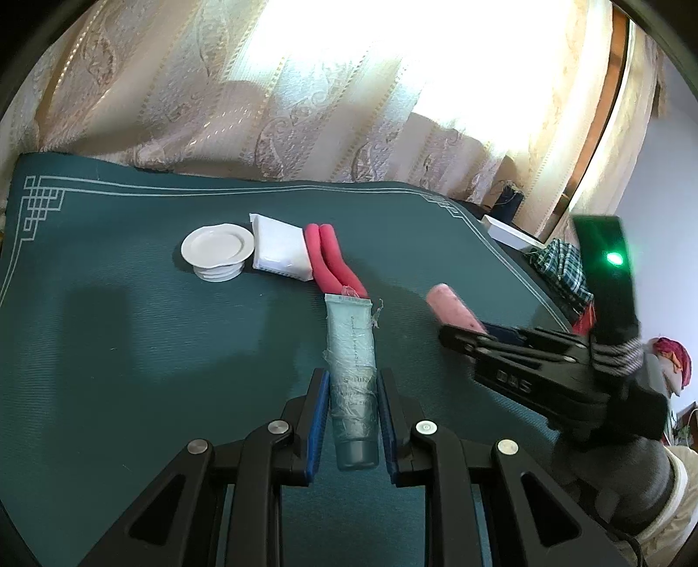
Q: What's the z-distance of point x=288, y=212 from the camera? [cm]
A: 30.8cm
Q: Depth difference? point x=341, y=185 vs. point x=385, y=248. [cm]
A: 11.0cm
Q: whats closer to the camera point x=455, y=291 or point x=371, y=424
A: Point x=371, y=424
